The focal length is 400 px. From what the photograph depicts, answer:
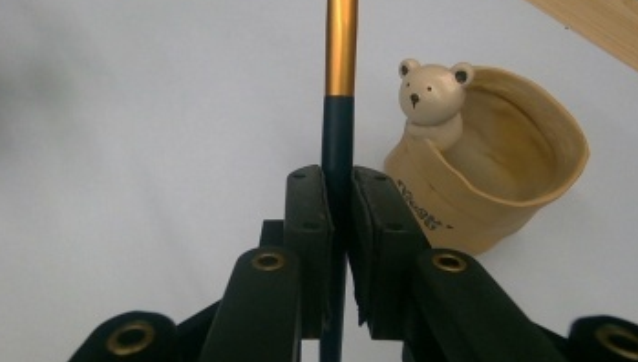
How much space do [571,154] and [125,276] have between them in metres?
0.245

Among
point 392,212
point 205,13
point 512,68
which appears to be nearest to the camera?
point 392,212

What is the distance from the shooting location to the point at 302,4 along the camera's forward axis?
34.0cm

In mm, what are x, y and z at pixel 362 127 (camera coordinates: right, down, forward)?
(30, -37, 280)

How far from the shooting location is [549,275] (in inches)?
9.03

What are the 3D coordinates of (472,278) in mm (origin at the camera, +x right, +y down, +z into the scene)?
(25, 16, 66)

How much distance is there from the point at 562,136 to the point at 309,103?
6.36 inches

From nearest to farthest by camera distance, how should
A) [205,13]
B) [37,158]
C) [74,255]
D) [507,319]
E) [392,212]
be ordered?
[507,319] < [392,212] < [74,255] < [37,158] < [205,13]

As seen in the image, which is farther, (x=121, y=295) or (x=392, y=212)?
(x=121, y=295)

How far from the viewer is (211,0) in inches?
13.56

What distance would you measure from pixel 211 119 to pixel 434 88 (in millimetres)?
174

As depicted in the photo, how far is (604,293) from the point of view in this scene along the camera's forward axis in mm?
224

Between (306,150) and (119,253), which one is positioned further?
(306,150)

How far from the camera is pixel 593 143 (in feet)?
0.888

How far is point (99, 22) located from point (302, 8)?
17.4 centimetres

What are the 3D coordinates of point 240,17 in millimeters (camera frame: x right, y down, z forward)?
(-66, -137, 334)

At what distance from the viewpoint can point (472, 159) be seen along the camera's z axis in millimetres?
249

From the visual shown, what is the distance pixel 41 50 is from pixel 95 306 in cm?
22.7

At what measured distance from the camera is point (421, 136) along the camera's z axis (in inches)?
7.17

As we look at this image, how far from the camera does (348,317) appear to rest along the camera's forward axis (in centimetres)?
22.0

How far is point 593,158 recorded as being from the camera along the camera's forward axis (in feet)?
0.872

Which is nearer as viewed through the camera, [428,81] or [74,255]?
[428,81]
